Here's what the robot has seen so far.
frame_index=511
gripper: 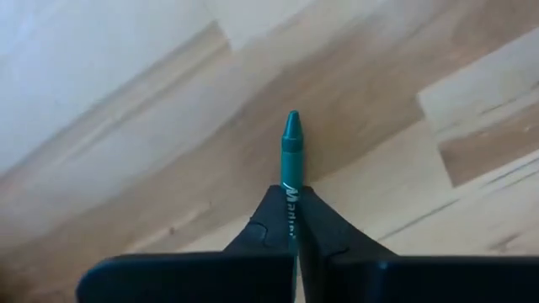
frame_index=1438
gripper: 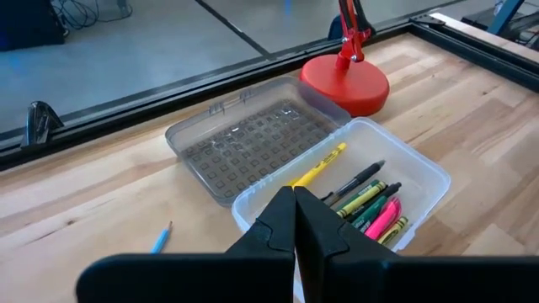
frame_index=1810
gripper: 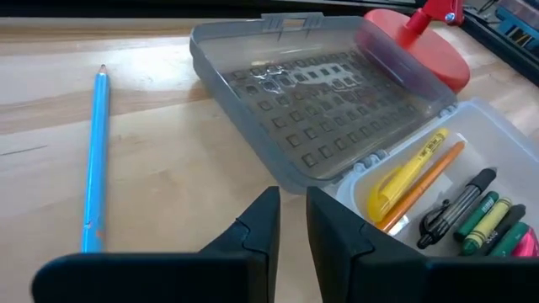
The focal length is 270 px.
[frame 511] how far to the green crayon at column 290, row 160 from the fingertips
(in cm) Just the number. 2.3
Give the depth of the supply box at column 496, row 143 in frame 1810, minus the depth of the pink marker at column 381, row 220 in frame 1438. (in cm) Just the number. -4.7
